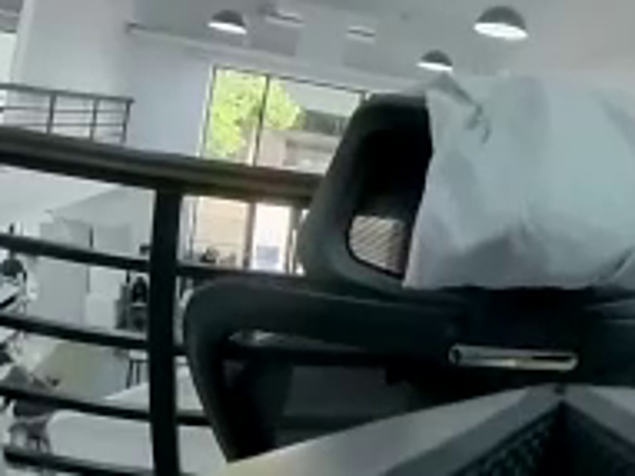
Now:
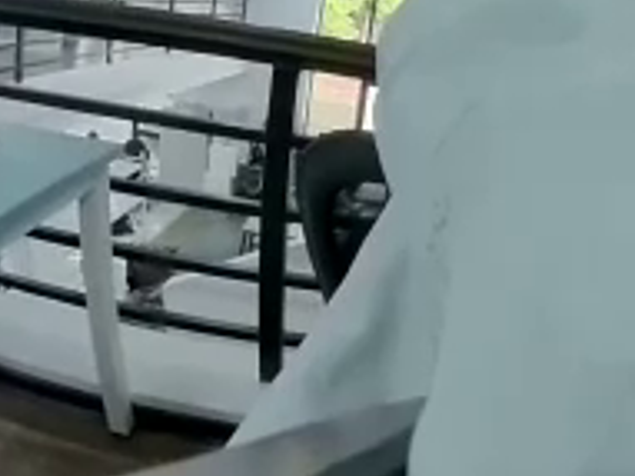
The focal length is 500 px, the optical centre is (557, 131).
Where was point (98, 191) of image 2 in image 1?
out of view
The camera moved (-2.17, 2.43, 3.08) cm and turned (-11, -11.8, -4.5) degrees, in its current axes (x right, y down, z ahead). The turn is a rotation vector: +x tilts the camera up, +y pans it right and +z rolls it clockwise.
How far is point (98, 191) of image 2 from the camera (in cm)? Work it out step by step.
Same point in image 1: out of view, so can't triangulate
Depth ≈ 83.8 cm
